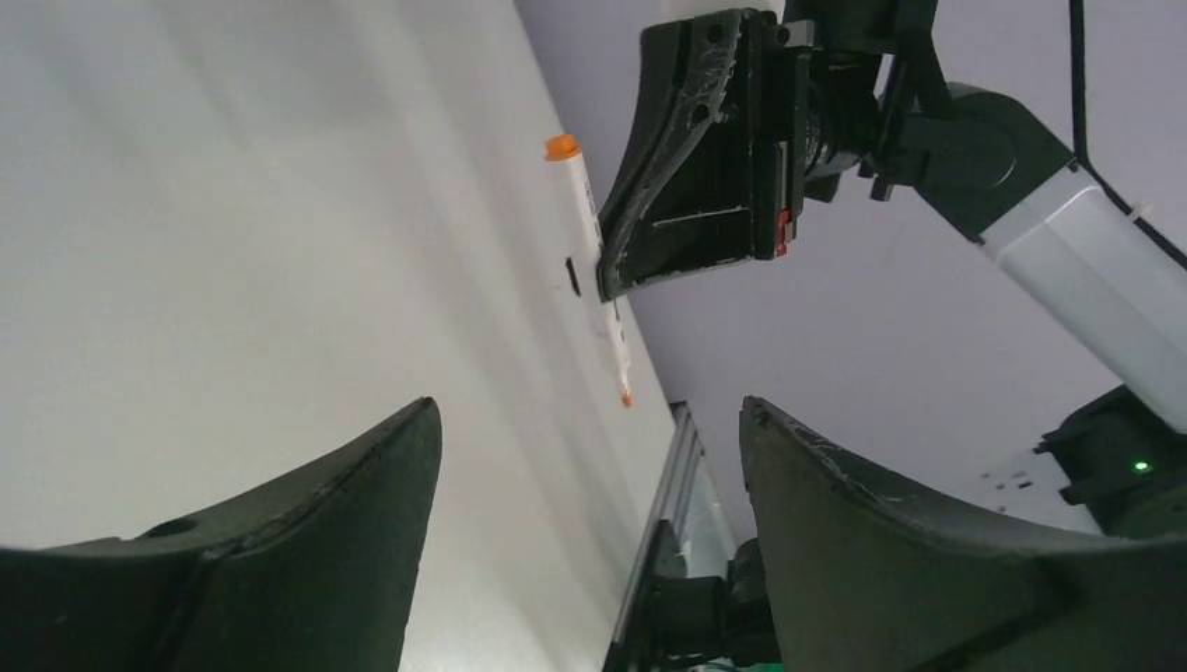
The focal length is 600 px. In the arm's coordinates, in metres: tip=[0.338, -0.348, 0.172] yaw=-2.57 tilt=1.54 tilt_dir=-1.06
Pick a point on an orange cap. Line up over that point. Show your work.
Orange cap: pixel (562, 147)
Spot straight below the gripper: (181, 509)
Gap right in the image ≈ -0.010 m (as if seen from straight overhead; perspective puts the point's pixel right of the landing spot)
Gap up in the image ≈ 0.094 m
Image right, in the arm's axes = (cos(yaw), sin(yaw)) = (cos(-2.57), sin(-2.57)) = (-0.841, -0.541)
Image up, in the arm's axes = (-sin(yaw), cos(yaw)) = (0.541, -0.841)
Move = gap right · image right + gap up · image up = -0.010 · (-0.841, -0.541) + 0.094 · (0.541, -0.841) = (0.059, -0.074) m
New position = tip + move = (0.338, -0.348) + (0.059, -0.074) = (0.397, -0.422) m
Length of the move = √(0.059² + (-0.074)²) = 0.095 m
Already lined up (within 0.02 m)? 0.095 ≥ 0.02, so no
